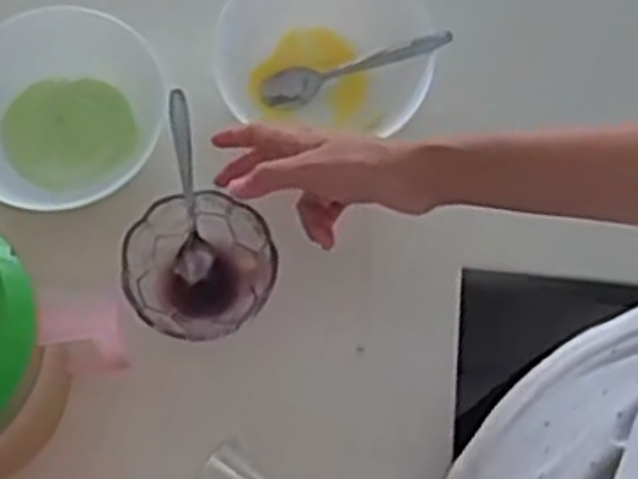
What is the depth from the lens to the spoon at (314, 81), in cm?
68.4
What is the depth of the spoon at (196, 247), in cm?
64.0
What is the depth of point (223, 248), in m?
0.626
